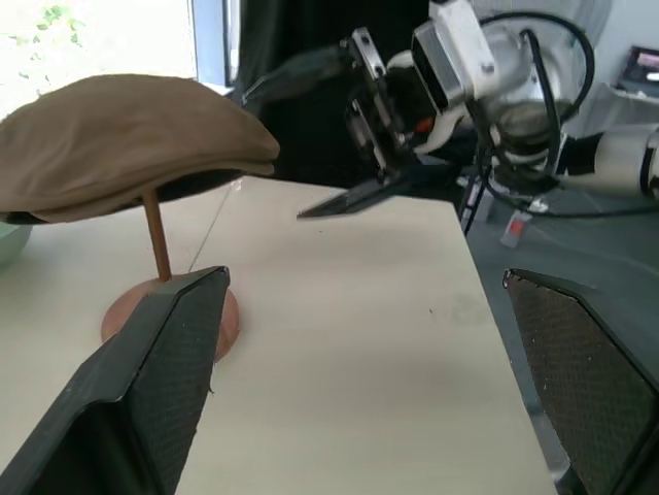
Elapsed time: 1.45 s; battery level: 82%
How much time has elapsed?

1.45 s

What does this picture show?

A brown flat cap rests on a wooden stand on a pale table, with a robot arm reaching in from the right and dark gripper fingers in the foreground.

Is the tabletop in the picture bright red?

No, it isn't.

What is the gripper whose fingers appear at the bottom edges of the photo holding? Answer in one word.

Nothing

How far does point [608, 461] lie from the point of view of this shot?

Approx. 6.6 cm

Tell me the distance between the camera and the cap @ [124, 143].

Approx. 26.2 cm

